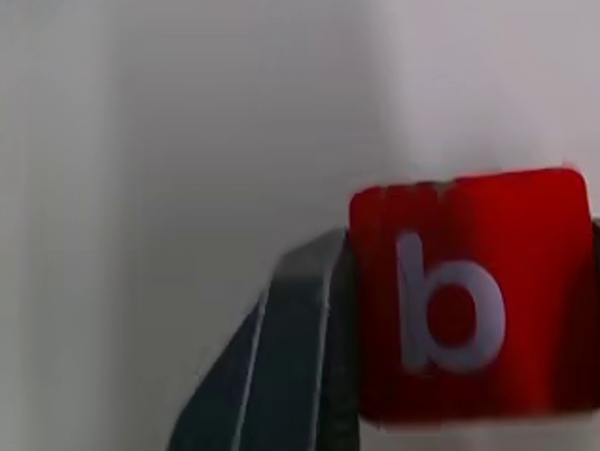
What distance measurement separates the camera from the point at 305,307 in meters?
0.076

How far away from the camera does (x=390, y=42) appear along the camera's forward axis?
13.3 centimetres

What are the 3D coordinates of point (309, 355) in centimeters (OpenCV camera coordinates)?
(0.1, 1.2, 7.0)

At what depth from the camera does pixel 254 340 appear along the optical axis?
73 mm

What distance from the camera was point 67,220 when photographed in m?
0.140

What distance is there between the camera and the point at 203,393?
0.228 ft

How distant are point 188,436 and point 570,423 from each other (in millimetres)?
51

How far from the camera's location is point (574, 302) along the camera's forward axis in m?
0.089

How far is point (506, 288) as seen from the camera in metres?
0.092

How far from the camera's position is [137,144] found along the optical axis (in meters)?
0.141

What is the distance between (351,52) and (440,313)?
5.9 cm

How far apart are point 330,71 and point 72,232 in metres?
0.055

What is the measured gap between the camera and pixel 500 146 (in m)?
0.113

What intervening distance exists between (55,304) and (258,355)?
0.074 metres

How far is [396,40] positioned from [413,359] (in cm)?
6.3

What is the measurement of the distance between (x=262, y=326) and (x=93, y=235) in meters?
0.071

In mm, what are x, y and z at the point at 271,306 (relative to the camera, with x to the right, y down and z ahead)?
(-3, 8, 78)

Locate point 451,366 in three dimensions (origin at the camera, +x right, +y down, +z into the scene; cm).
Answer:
(1.9, 1.7, 9.1)
